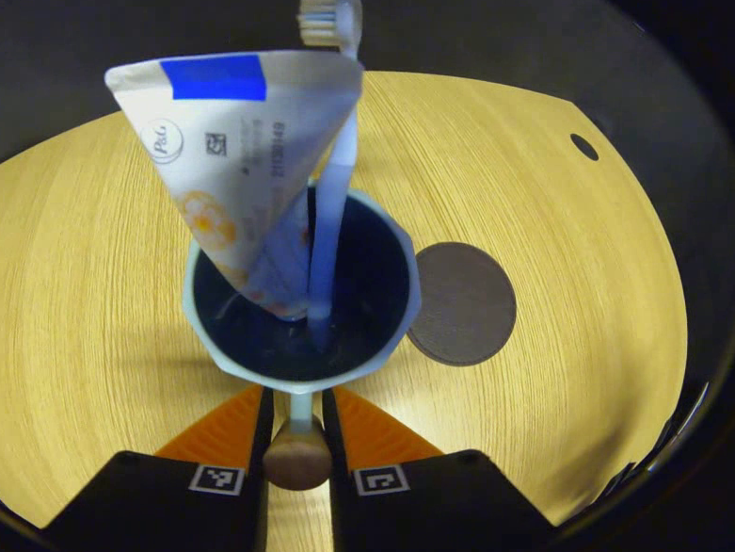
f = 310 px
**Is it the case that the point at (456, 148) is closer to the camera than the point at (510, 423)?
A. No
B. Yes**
A. No

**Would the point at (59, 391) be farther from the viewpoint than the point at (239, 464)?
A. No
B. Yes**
B. Yes

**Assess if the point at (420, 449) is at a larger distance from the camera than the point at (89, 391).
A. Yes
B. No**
B. No

